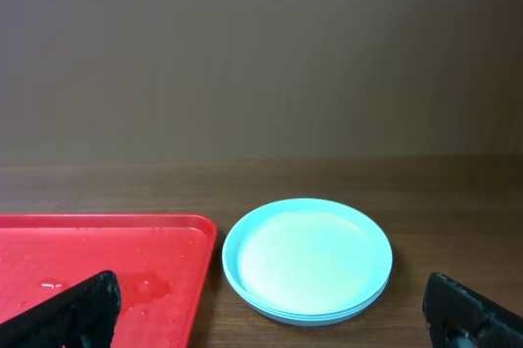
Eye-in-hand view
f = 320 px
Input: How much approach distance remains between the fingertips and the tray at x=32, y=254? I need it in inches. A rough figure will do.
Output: 9 inches in the pointing direction.
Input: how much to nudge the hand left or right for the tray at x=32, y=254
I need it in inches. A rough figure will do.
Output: It comes to 12 inches left.
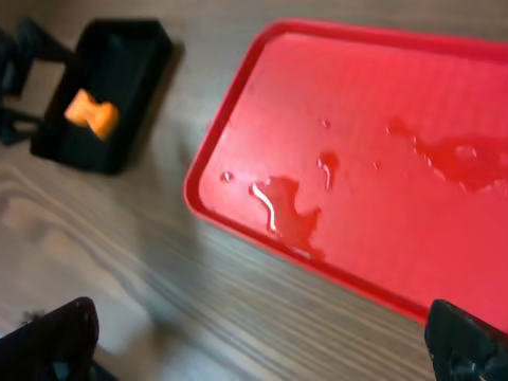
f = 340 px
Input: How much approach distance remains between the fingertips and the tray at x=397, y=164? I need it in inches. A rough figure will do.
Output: 11 inches in the pointing direction.
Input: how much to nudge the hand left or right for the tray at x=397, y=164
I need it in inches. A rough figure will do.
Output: It comes to 6 inches right.
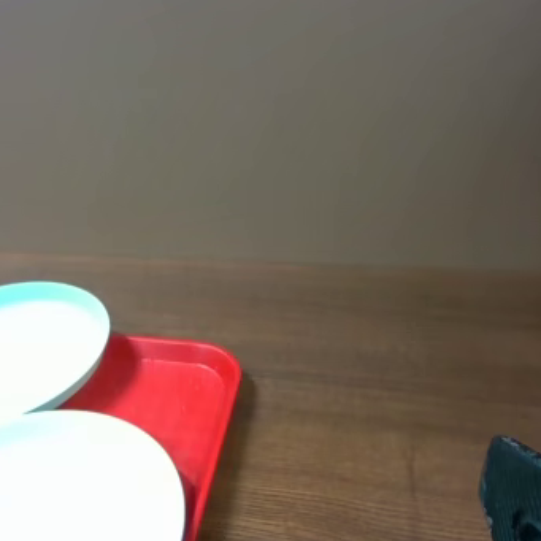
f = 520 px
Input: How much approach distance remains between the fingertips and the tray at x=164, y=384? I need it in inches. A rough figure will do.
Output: 10 inches in the pointing direction.
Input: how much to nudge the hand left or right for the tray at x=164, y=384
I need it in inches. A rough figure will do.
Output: It comes to 2 inches left.
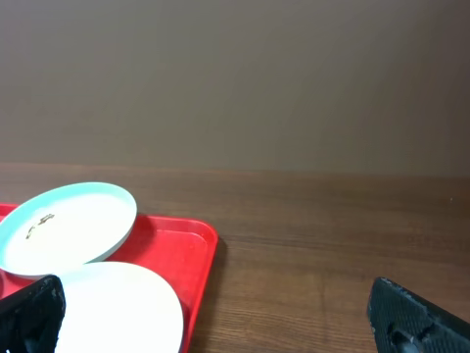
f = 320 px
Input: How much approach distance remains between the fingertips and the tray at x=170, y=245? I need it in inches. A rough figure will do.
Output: 10 inches in the pointing direction.
